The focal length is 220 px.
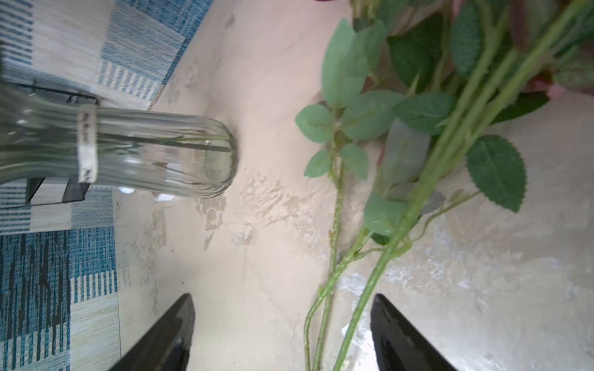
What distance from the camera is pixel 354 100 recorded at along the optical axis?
6.33 inches

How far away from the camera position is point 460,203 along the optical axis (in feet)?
0.477

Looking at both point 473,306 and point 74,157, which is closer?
point 473,306

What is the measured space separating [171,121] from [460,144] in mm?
266

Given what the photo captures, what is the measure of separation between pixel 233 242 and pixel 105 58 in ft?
1.433

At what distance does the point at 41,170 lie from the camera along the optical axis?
17.8 cm

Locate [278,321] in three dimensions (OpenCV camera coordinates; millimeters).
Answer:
(-21, 140, 239)

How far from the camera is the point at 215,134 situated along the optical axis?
0.900ft

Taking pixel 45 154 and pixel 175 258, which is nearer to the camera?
pixel 45 154

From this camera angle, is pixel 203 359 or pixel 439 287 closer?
pixel 439 287

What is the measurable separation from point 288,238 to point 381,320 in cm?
15.4

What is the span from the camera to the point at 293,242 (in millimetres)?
230

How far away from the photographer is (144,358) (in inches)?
2.45

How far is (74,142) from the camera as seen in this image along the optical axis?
18.4cm

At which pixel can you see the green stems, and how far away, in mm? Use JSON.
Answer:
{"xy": [328, 306], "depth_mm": 199}

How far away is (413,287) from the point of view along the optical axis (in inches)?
6.31

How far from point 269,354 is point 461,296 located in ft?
0.676

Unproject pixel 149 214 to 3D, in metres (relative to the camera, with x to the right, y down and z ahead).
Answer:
(-0.344, 0.063, 0.494)
